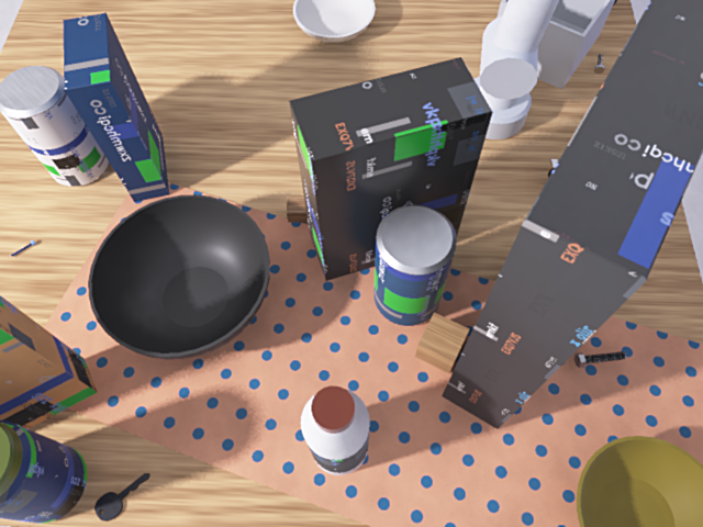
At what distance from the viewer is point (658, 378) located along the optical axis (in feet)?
1.793

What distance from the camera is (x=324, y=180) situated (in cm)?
44.6

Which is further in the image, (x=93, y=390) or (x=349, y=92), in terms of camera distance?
(x=93, y=390)

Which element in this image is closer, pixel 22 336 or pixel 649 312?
pixel 22 336

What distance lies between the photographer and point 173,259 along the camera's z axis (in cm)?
60.2

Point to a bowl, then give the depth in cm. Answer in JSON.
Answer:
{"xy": [333, 18], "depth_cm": 77.1}

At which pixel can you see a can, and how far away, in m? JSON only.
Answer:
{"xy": [412, 264], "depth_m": 0.468}

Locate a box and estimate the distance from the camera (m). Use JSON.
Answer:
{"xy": [113, 105], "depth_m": 0.520}

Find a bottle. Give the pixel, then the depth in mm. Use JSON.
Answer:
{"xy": [336, 429], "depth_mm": 393}

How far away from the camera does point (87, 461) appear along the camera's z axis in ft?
1.713

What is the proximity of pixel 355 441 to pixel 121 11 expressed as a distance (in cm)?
67.1

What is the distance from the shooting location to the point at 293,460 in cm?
51.8

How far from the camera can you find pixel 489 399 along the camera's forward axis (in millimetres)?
476

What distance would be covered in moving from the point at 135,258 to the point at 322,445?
0.288m

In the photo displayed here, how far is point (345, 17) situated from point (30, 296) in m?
0.511

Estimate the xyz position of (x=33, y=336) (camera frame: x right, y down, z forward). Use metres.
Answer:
(-0.247, 0.057, 0.456)

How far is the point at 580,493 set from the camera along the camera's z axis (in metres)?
0.464

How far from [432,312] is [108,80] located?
35.3cm

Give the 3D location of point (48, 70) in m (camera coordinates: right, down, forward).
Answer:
(-0.296, -0.189, 0.574)

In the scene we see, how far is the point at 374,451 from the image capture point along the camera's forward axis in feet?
1.707

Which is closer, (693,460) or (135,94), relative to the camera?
(693,460)
